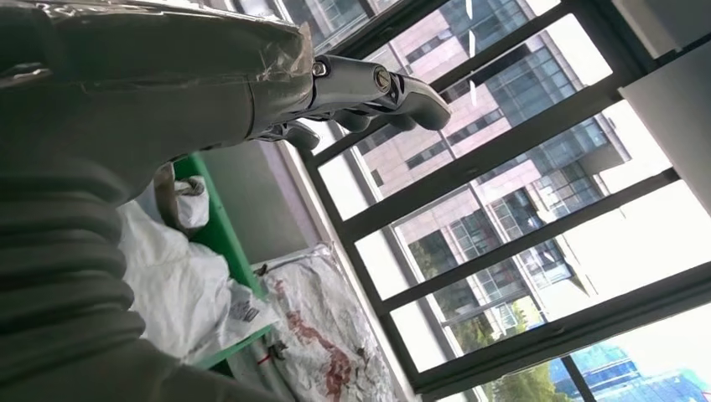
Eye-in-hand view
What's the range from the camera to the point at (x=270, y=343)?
Estimated at 45.5 cm.
